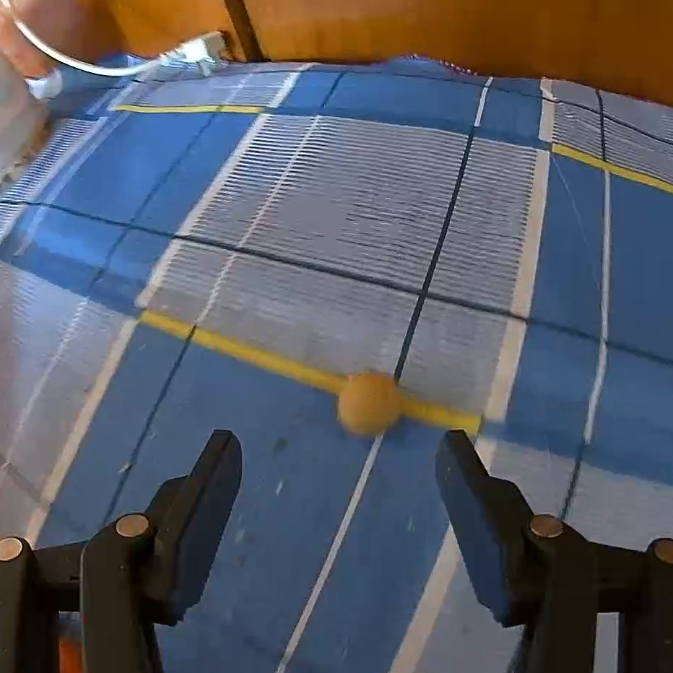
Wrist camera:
the small matte tan ball-shaped fruit near [369, 397] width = 0.02 metres.
